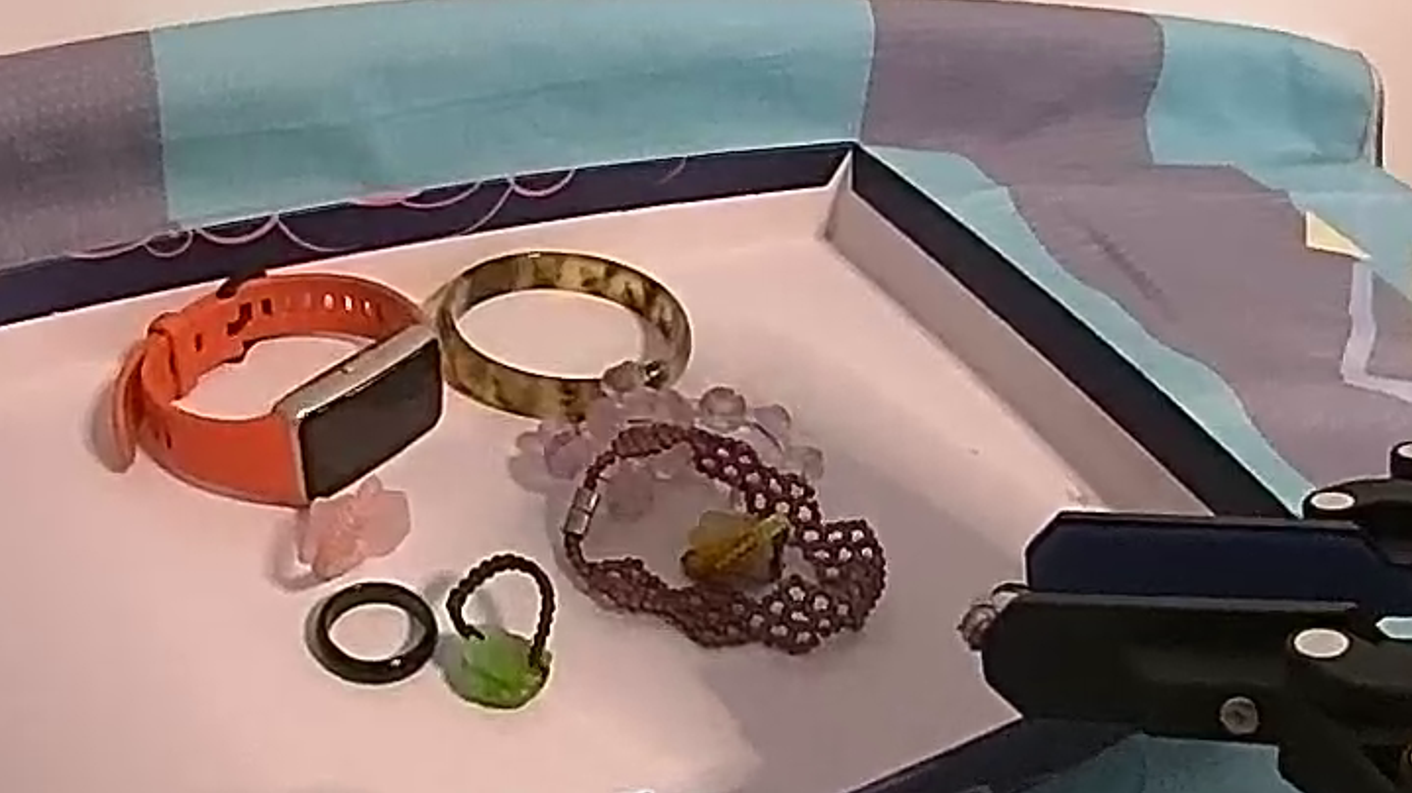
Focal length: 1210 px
- The green stone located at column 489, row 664 doesn't move. Which direction in the frame, up or down, does the orange watch have to travel to reach it?
= down
- Quick one: the orange watch wider than 3.2 centimeters? Yes or no?
= yes
